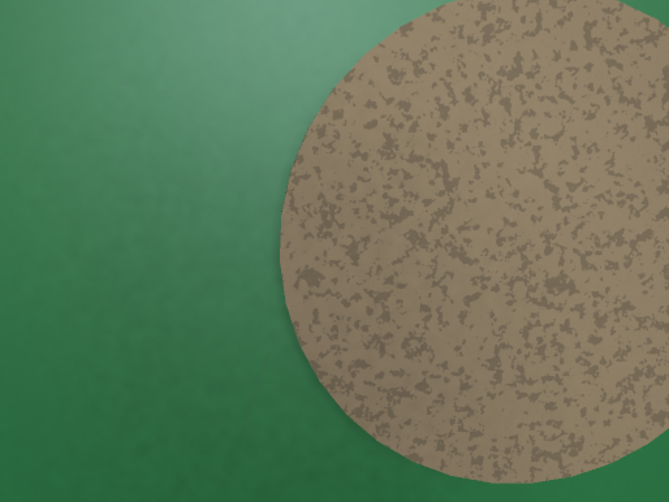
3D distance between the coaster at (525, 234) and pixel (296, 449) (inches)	2.6
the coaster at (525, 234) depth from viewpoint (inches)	5.4
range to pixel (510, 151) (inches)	5.3
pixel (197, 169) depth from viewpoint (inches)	5.3
